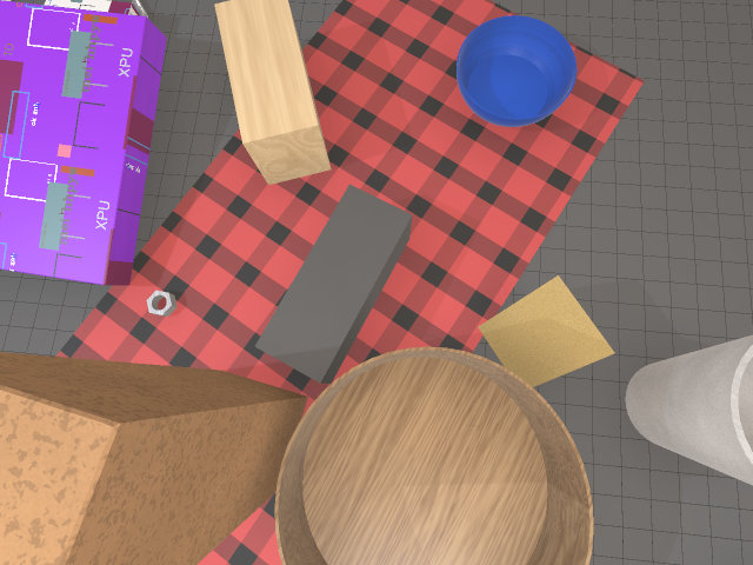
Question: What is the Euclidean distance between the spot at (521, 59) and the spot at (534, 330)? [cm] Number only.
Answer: 21.4

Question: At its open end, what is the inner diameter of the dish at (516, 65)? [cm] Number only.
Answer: 8.1

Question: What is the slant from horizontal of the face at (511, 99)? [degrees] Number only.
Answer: 0

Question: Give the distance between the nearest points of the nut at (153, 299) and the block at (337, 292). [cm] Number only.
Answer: 7.8

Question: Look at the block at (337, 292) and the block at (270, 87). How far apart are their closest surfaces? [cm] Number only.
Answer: 3.9

